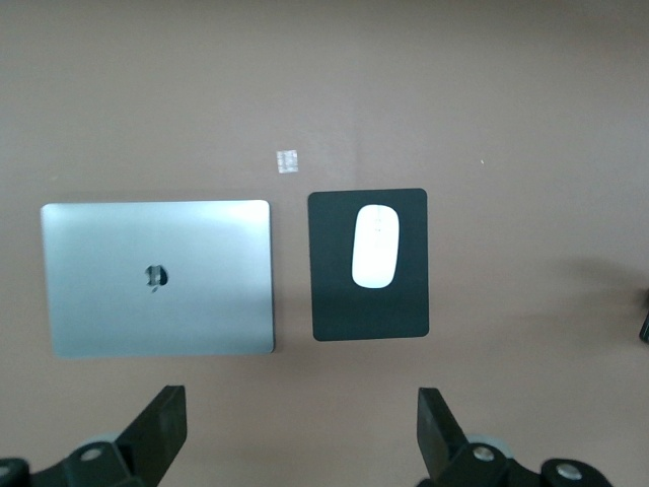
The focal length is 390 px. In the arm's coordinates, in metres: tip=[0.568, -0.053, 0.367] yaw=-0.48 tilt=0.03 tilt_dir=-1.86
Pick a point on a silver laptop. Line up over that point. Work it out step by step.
Silver laptop: pixel (165, 278)
Spot straight below the gripper: (319, 262)
Gap right in the image ~ -0.207 m
Gap up in the image ~ -0.015 m
Image right, in the arm's axes = (cos(yaw), sin(yaw)) = (cos(-0.48), sin(-0.48)) = (0.887, -0.462)
Image up, in the arm's axes = (-sin(yaw), cos(yaw)) = (0.462, 0.887)
Move = gap right * image right + gap up * image up = -0.207 * (0.887, -0.462) + (-0.015) * (0.462, 0.887) = (-0.191, 0.082) m
New position = tip + move = (0.568, -0.053) + (-0.191, 0.082) = (0.377, 0.029) m
Length of the move = sqrt((-0.191)**2 + 0.082**2) = 0.208 m
Lined up before the move (within 0.02 m)? 0.208 >= 0.02, so no
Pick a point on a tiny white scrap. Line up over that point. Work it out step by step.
Tiny white scrap: pixel (287, 157)
Spot straight below the gripper: (319, 262)
Gap right in the image ~ -0.039 m
Gap up in the image ~ 0.142 m
Image right, in the arm's axes = (cos(yaw), sin(yaw)) = (cos(-0.48), sin(-0.48)) = (0.887, -0.462)
Image up, in the arm's axes = (-sin(yaw), cos(yaw)) = (0.462, 0.887)
Move = gap right * image right + gap up * image up = -0.039 * (0.887, -0.462) + 0.142 * (0.462, 0.887) = (0.031, 0.144) m
New position = tip + move = (0.568, -0.053) + (0.031, 0.144) = (0.599, 0.091) m
Length of the move = sqrt(0.031**2 + 0.144**2) = 0.147 m
Lined up before the move (within 0.02 m)? 0.147 >= 0.02, so no
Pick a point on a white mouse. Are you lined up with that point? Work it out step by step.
White mouse: pixel (377, 220)
Spot straight below the gripper: (319, 262)
Gap right in the image ~ 0.081 m
Gap up in the image ~ 0.055 m
Image right, in the arm's axes = (cos(yaw), sin(yaw)) = (cos(-0.48), sin(-0.48)) = (0.887, -0.462)
Image up, in the arm's axes = (-sin(yaw), cos(yaw)) = (0.462, 0.887)
Move = gap right * image right + gap up * image up = 0.081 * (0.887, -0.462) + 0.055 * (0.462, 0.887) = (0.097, 0.011) m
New position = tip + move = (0.568, -0.053) + (0.097, 0.011) = (0.665, -0.042) m
Length of the move = sqrt(0.097**2 + 0.011**2) = 0.098 m
Lined up (within 0.02 m)? 0.098 >= 0.02, so no
